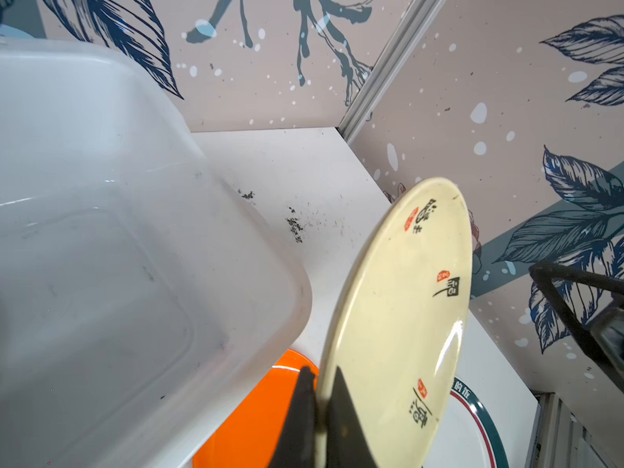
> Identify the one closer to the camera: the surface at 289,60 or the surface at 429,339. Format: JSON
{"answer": "surface at 429,339"}
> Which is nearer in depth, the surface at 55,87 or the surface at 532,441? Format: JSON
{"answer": "surface at 55,87"}
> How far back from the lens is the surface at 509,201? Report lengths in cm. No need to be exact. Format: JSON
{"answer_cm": 49}
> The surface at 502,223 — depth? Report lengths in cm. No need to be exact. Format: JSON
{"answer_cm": 51}
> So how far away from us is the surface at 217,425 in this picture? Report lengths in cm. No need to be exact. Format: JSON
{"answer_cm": 15}
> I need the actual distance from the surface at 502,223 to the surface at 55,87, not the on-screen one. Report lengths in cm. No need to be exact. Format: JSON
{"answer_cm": 67}
